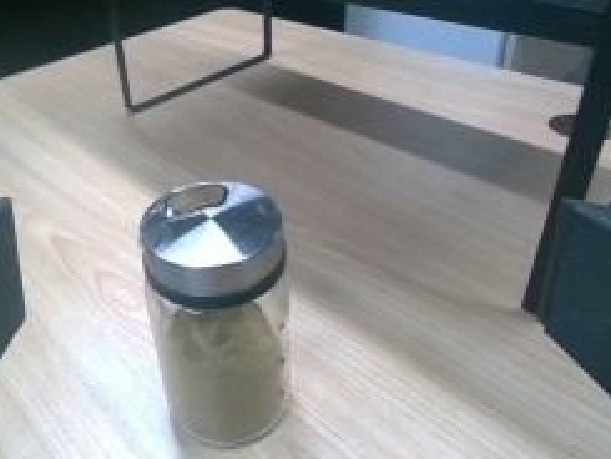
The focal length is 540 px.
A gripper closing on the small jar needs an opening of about 3 in.
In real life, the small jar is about 6 in long.
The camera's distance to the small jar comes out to 10 in.
